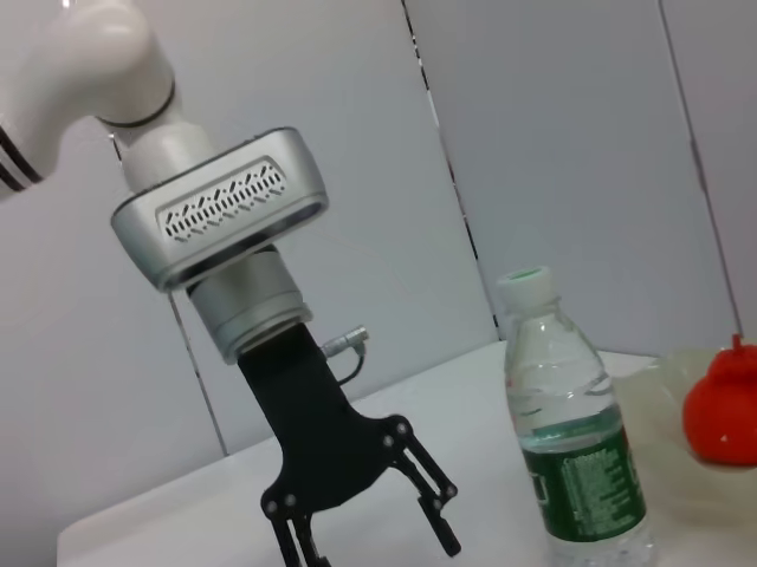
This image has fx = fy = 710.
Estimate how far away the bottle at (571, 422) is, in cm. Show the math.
Real size ≈ 5.9 cm
Edges: (517, 438), (620, 408)
Size in pixels = sqrt((620 - 517)^2 + (438 - 408)^2) = 107 px
Depth = focal length * real size / size in pixels = 710 * 5.9 / 107 = 39.1 cm
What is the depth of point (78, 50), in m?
0.406
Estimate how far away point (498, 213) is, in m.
0.915
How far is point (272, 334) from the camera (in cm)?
39.4
